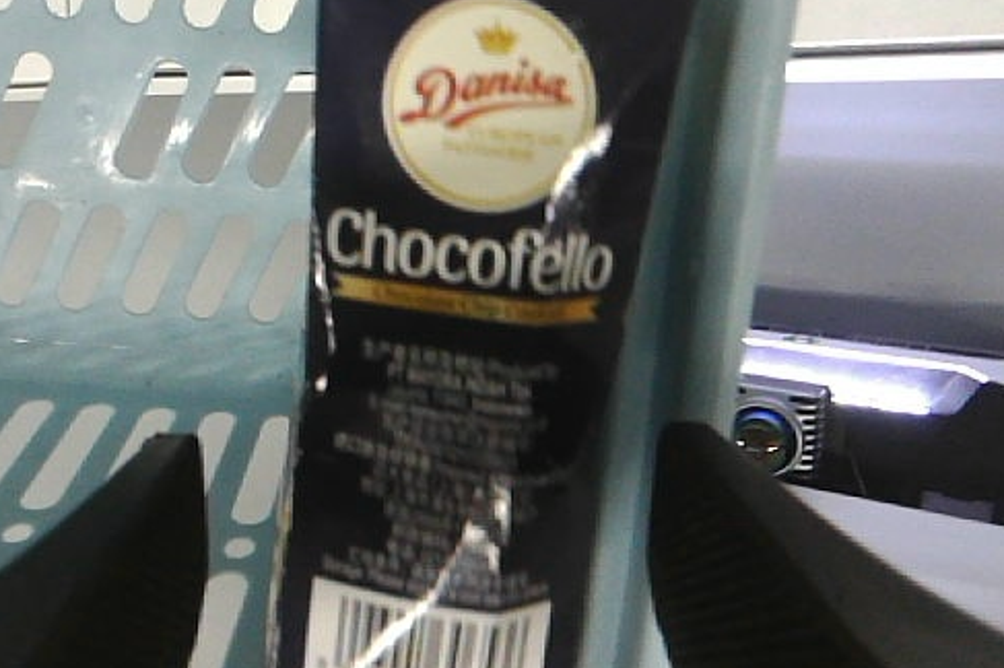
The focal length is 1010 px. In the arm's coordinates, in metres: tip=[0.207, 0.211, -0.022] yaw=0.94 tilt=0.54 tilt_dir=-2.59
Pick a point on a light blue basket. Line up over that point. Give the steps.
Light blue basket: pixel (36, 122)
Spot straight below the gripper: (444, 495)
Gap right in the picture ~ -0.168 m
Gap up in the picture ~ 0.037 m
Picture right, in the arm's axes = (cos(yaw), sin(yaw)) = (cos(0.94), sin(0.94)) = (0.590, 0.808)
Picture up, in the arm's axes = (-sin(yaw), cos(yaw)) = (-0.808, 0.590)
Move = gap right * picture right + gap up * picture up = -0.168 * (0.590, 0.808) + 0.037 * (-0.808, 0.590) = (-0.129, -0.114) m
Goal = tip + move = (0.207, 0.211) + (-0.129, -0.114) = (0.078, 0.097) m
Distance to move = sqrt((-0.129)**2 + (-0.114)**2) = 0.172 m
Lined up already (within 0.02 m)? 0.172 >= 0.02, so no
